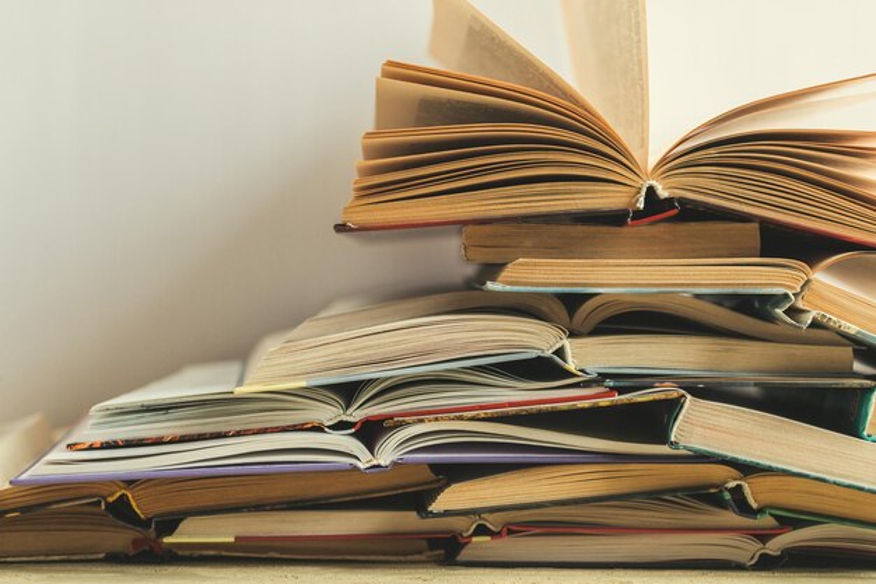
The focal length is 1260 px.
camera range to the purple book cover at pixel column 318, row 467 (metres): 0.738
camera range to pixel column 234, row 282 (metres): 0.988
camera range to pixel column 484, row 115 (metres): 0.798
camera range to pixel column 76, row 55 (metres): 0.960
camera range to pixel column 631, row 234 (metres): 0.756
